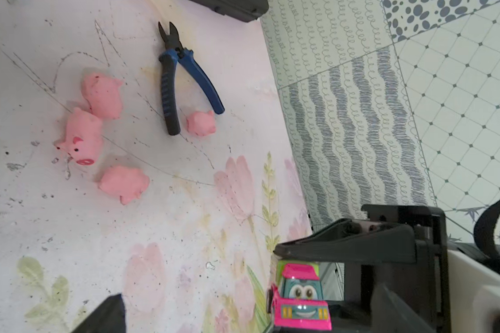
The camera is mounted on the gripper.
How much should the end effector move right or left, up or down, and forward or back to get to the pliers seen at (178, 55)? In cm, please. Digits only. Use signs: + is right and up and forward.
(-10.3, 0.0, 37.2)

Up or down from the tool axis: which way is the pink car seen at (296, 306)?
down

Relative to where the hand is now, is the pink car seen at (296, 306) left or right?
right

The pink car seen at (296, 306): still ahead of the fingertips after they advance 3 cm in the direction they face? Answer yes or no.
yes

